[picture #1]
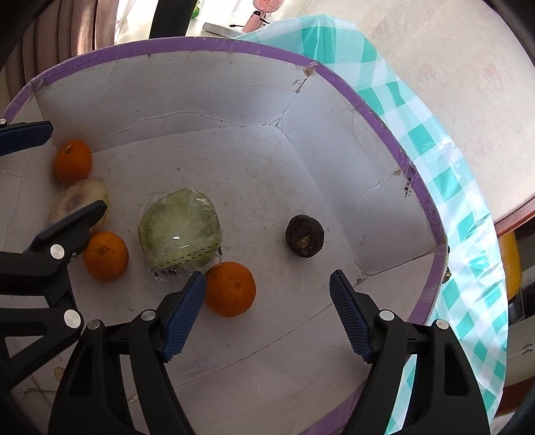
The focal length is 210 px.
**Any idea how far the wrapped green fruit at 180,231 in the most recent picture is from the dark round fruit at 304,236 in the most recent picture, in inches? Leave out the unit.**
4.3

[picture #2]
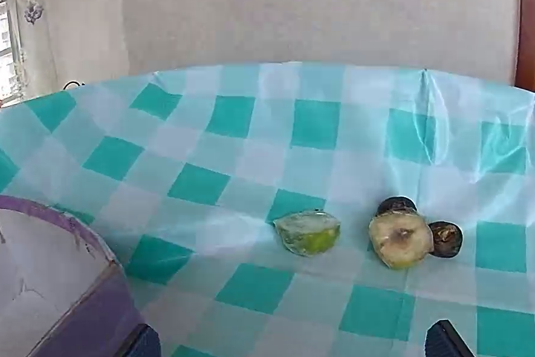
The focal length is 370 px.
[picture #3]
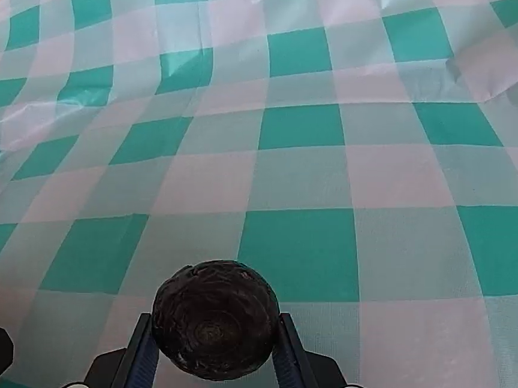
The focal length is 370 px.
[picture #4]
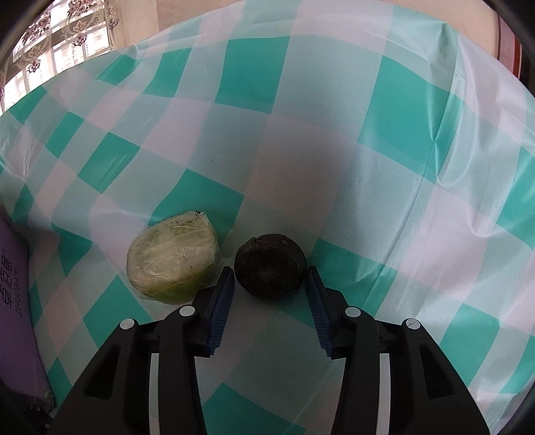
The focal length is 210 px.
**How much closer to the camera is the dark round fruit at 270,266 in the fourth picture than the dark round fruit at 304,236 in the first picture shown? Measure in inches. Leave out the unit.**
3.2

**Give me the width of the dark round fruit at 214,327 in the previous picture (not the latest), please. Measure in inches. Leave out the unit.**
1.5

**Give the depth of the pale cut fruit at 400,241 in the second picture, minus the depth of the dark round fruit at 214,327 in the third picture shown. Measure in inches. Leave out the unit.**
9.4

